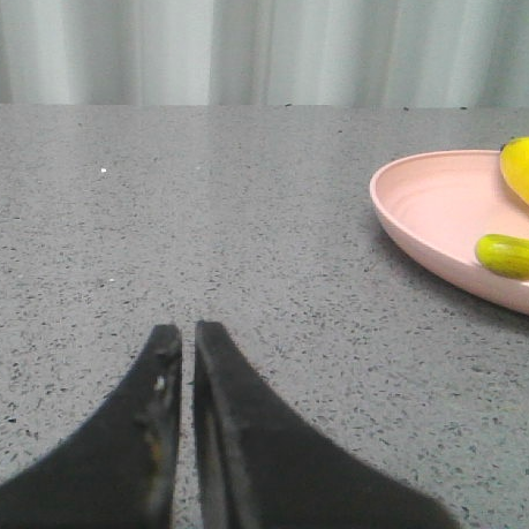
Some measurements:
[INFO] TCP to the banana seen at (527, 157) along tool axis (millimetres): 250
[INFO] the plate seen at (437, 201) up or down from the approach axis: down
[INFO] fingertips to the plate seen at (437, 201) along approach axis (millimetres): 256
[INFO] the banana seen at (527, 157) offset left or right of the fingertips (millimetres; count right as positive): 216
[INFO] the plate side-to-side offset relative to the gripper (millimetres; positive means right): 167
